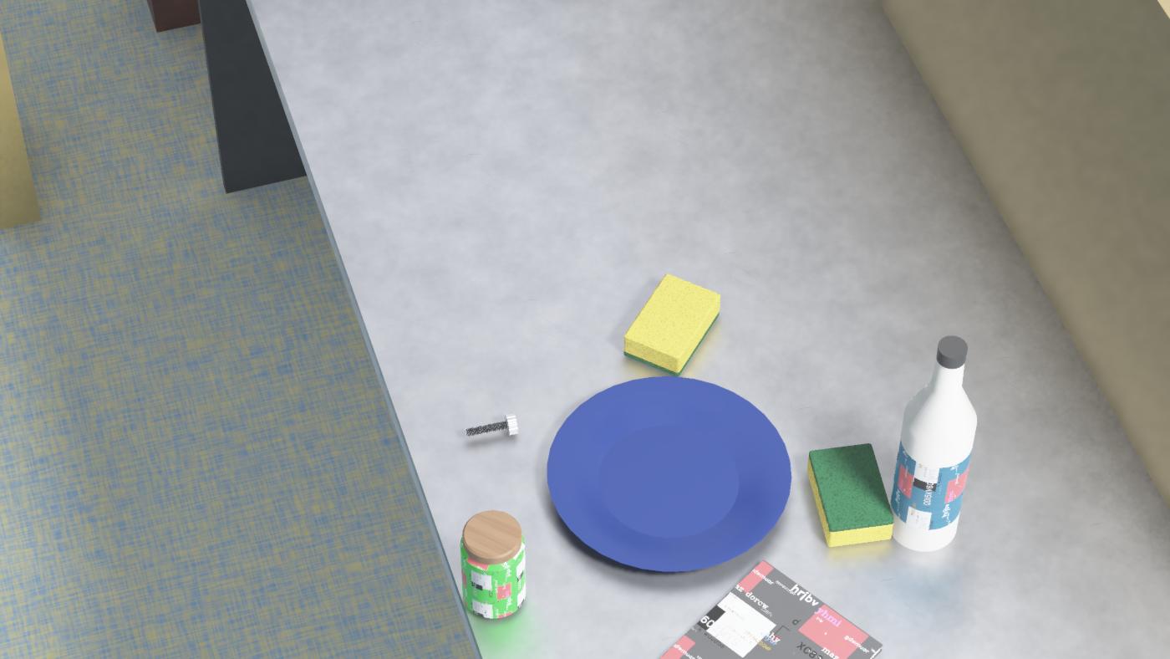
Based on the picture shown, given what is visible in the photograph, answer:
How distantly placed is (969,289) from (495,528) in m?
0.705

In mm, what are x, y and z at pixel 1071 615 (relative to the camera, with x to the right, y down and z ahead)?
(519, 304, 2863)

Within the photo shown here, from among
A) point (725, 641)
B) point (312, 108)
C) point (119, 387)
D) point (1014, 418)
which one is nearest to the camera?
point (725, 641)

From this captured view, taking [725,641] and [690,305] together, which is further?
[690,305]

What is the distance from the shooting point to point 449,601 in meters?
3.832

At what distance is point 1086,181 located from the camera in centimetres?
296.5

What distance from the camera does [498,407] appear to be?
304.0 centimetres

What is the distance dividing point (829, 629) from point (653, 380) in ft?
1.233

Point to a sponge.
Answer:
[672, 324]

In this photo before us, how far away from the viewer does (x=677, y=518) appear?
293.7 centimetres

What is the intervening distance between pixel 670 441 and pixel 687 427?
2.8cm

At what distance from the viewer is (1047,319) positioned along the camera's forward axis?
3.131 m

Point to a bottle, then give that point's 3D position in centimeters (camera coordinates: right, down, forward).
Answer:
(934, 455), at (36.3, 13.1, 278.6)

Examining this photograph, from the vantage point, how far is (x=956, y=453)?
9.146 feet

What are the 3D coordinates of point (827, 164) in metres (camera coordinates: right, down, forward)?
(0.297, -0.202, 3.290)

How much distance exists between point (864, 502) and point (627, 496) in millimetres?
260

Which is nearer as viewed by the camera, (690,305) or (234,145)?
(690,305)

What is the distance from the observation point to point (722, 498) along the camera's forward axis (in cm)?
295.5

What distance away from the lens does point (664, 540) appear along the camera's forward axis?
2.915 metres
